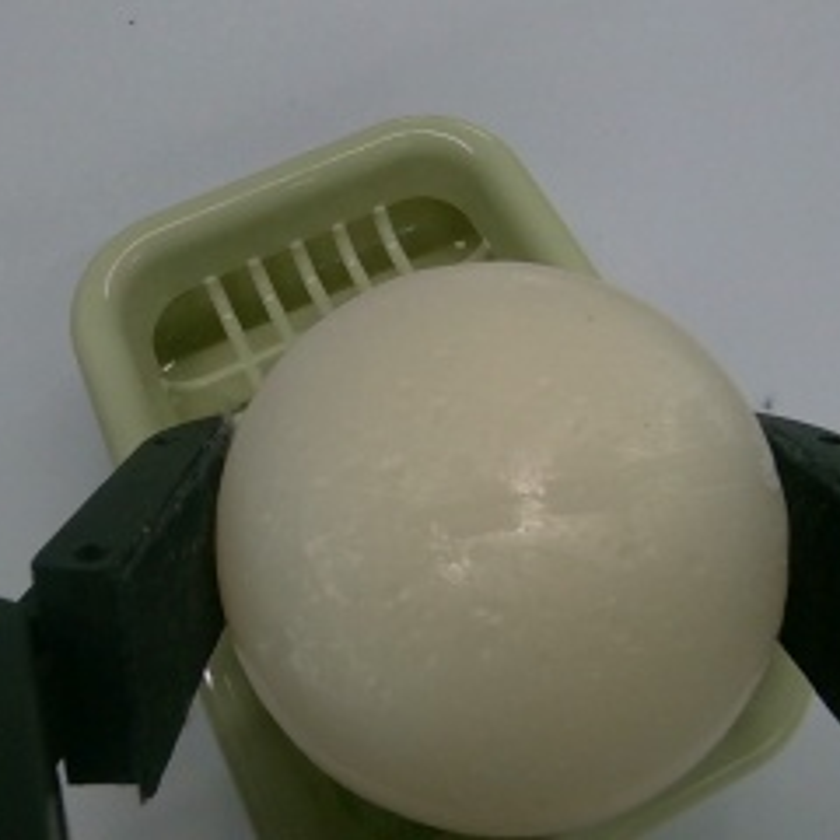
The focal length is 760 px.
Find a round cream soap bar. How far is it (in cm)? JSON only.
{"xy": [505, 516], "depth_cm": 7.2}
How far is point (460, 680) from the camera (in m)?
0.070
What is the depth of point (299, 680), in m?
0.074
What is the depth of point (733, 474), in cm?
7.8
